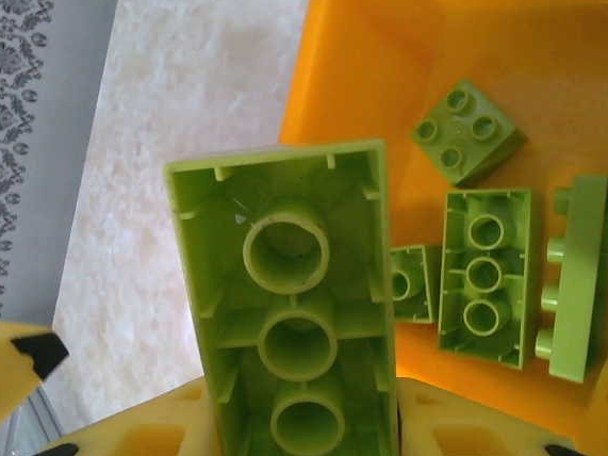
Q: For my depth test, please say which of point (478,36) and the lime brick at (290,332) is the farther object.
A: point (478,36)
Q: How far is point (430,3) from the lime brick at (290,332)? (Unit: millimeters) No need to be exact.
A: 159mm
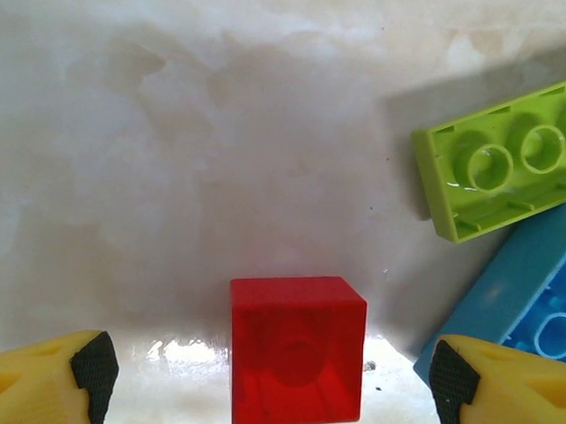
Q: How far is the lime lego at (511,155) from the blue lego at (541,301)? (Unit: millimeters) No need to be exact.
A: 40mm
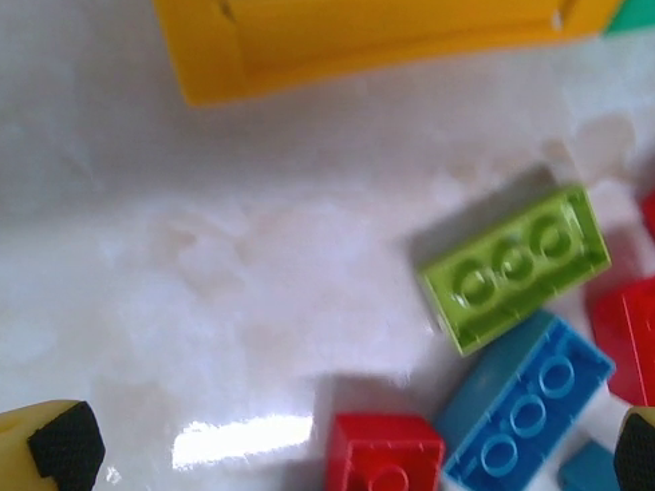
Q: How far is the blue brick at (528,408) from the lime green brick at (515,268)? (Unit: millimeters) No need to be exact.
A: 48mm
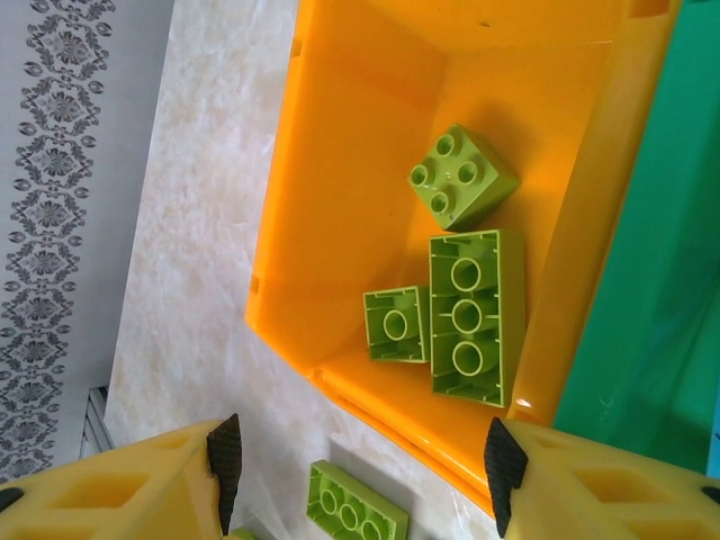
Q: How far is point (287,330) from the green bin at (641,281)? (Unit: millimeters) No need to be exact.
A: 133mm
